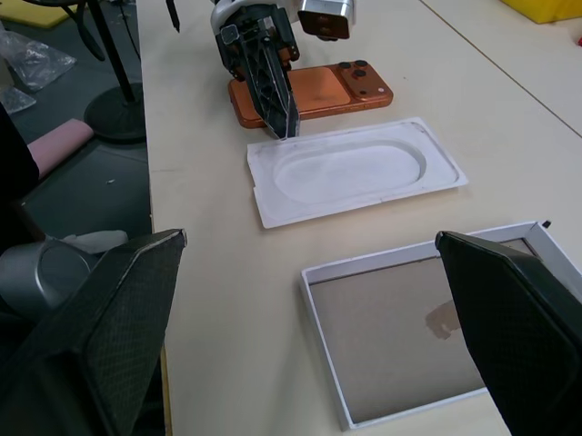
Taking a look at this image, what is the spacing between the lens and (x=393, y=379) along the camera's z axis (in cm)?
19.7

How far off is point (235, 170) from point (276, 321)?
142mm

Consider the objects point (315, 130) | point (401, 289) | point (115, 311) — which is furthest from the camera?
point (315, 130)

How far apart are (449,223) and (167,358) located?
0.218m

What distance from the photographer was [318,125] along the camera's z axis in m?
0.347

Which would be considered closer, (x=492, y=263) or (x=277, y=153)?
(x=492, y=263)

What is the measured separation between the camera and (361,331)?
0.709 ft

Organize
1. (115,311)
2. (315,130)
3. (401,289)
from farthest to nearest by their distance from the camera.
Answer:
1. (315,130)
2. (401,289)
3. (115,311)

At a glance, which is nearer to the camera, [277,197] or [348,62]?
[277,197]

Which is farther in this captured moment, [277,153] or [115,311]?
[277,153]

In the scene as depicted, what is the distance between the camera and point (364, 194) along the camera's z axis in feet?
0.951

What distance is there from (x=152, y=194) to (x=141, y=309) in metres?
0.243

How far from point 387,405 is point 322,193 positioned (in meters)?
0.161

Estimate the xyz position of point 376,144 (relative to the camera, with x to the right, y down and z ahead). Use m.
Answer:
(0.083, -0.067, 0.330)

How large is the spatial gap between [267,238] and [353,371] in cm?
10.9

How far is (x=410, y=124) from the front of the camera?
34.5cm

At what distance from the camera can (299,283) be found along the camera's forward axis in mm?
241

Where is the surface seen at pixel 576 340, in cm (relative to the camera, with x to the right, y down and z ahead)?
(4.5, 1.9, 5.5)

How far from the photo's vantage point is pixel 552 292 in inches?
2.50

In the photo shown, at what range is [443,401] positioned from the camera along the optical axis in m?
0.180

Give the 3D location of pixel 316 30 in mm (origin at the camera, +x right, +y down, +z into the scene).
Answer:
(26, -160, 304)

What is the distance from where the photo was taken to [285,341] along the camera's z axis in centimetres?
21.6

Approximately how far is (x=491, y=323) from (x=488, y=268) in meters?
0.012
